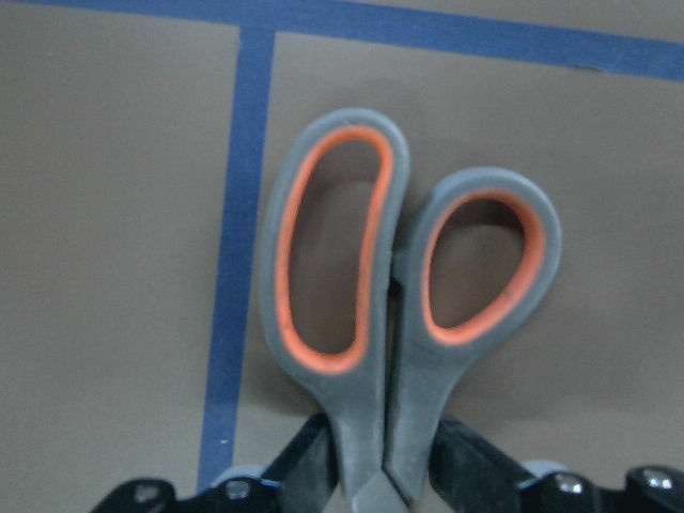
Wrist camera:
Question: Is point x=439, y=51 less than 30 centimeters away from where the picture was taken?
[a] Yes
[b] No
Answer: [a]

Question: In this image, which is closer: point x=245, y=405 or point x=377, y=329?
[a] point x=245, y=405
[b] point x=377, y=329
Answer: [b]

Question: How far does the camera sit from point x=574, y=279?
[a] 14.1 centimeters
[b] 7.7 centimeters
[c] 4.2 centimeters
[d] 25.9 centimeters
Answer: [a]

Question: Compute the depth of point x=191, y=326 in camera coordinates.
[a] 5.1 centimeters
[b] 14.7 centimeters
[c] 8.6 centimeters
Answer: [b]

